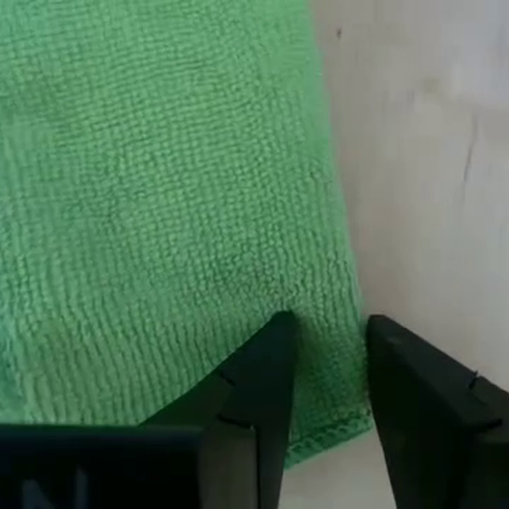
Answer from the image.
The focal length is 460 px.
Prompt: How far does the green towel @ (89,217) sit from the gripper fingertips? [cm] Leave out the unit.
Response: 6.0

